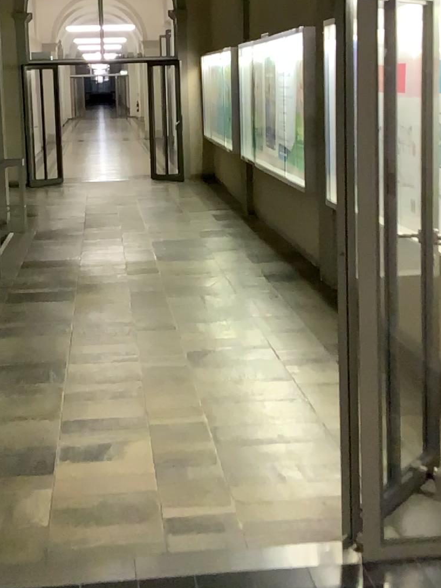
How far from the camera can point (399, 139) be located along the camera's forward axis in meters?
3.45

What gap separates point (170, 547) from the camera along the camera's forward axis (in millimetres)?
3645

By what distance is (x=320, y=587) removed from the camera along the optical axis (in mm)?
3360

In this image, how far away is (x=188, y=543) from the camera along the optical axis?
3678 mm

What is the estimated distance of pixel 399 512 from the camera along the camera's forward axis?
382cm

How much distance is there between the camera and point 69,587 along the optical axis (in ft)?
11.1

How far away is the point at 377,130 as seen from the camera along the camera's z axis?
3.50 meters

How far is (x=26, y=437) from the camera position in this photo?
4665 mm

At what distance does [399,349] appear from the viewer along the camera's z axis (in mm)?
3847
